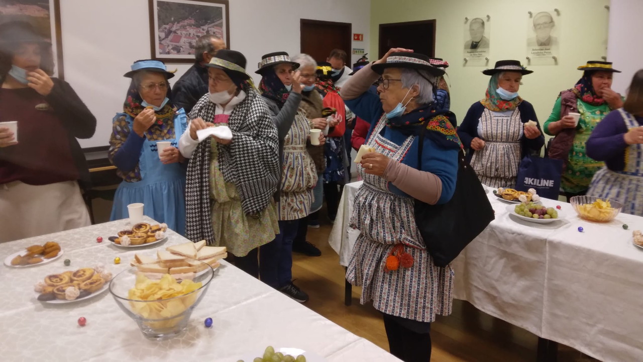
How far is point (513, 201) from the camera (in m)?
2.449
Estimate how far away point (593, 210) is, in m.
2.088
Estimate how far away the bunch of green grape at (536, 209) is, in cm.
215.0
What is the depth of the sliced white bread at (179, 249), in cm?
139.9
